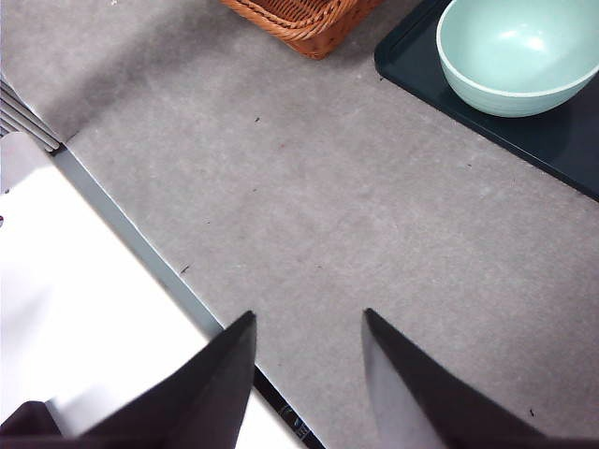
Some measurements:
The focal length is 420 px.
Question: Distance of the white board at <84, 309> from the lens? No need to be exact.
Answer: 0.36 m.

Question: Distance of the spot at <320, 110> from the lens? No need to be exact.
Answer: 0.39 m.

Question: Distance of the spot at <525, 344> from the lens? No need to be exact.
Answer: 0.28 m.

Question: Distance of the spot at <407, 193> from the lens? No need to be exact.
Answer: 0.34 m.

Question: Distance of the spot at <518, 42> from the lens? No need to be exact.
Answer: 0.36 m.

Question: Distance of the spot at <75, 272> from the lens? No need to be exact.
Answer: 0.38 m.

